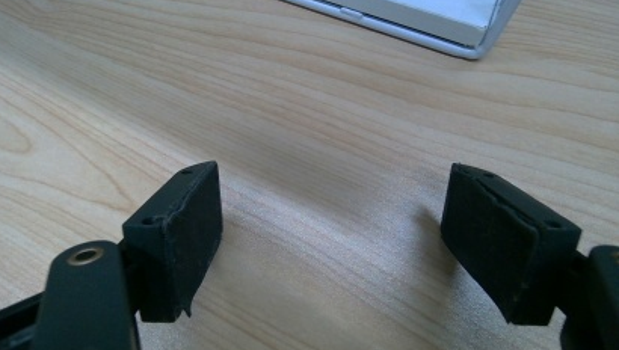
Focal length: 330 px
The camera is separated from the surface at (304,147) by 121 mm.
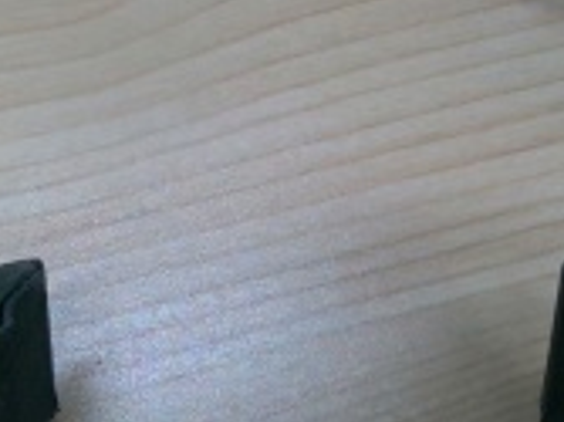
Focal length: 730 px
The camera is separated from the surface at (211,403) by 102 mm.
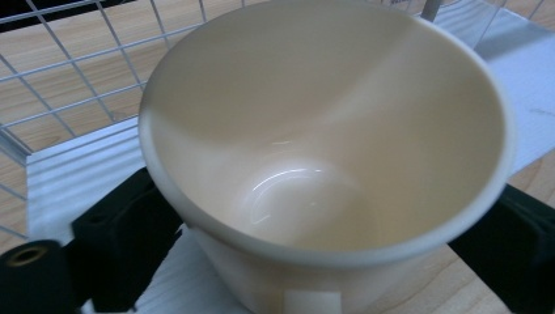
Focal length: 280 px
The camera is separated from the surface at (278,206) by 126 mm.
